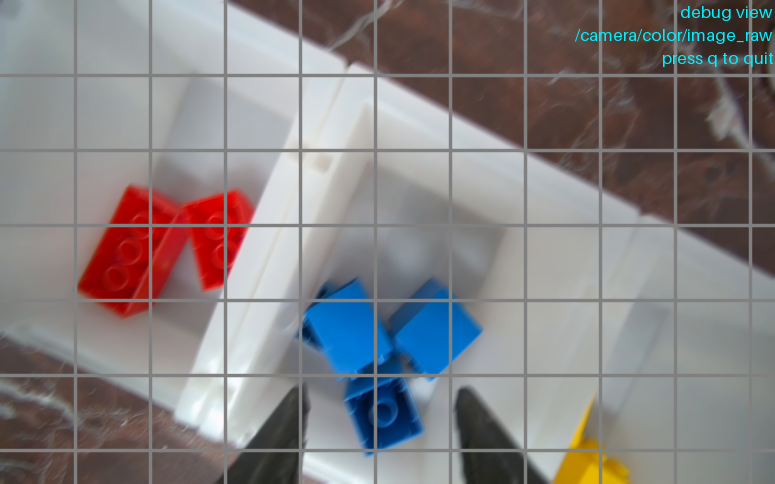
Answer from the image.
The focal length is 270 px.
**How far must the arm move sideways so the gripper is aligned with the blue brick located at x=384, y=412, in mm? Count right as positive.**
5

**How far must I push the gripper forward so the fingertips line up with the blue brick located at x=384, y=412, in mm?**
29

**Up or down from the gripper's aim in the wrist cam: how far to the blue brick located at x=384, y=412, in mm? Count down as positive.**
51

